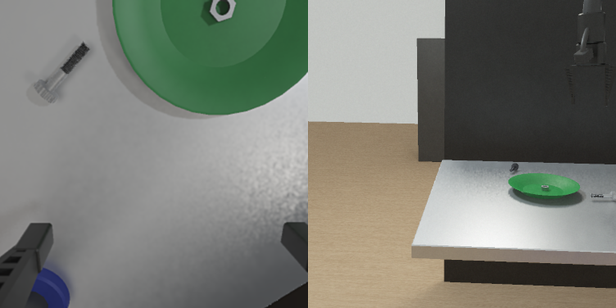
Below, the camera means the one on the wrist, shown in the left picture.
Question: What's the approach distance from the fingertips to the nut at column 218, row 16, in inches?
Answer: 8 inches

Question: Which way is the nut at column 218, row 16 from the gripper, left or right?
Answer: right

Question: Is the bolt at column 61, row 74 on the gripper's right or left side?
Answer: left

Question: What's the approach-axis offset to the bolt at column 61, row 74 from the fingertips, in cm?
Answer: 22 centimetres

